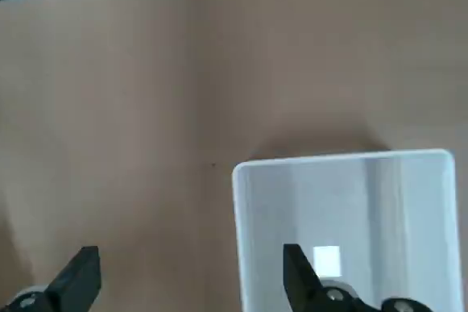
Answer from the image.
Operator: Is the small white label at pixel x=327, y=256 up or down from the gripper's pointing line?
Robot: To aim directly at the small white label at pixel x=327, y=256, the end effector must shift, in its own frame, down.
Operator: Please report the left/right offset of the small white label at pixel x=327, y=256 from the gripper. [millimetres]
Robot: Centering the tool tip on the small white label at pixel x=327, y=256 calls for a sideways translation of 174 millimetres to the right.
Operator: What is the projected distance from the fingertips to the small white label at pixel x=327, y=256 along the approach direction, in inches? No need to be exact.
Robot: Along the tool axis, the small white label at pixel x=327, y=256 sits beyond the tool tip by 11 inches.
